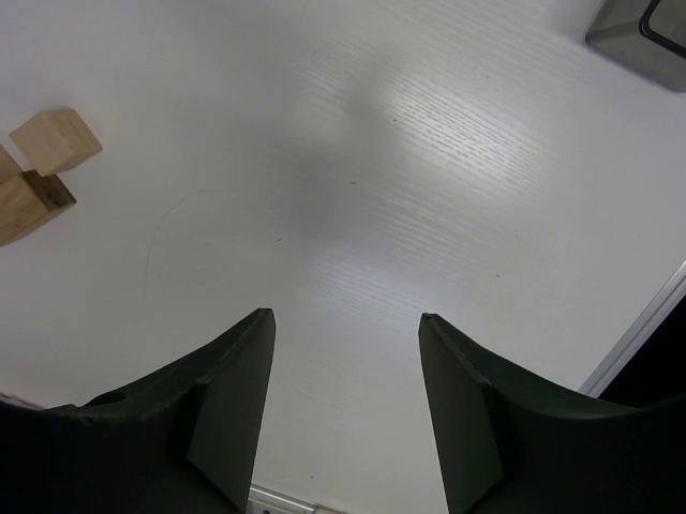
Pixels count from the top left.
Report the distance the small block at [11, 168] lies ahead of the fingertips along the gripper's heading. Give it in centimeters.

15.4

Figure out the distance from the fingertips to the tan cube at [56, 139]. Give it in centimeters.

22.6

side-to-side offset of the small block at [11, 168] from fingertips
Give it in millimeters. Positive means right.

-226

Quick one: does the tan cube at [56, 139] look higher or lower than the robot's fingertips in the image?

higher

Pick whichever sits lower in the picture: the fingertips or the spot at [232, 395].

the spot at [232, 395]

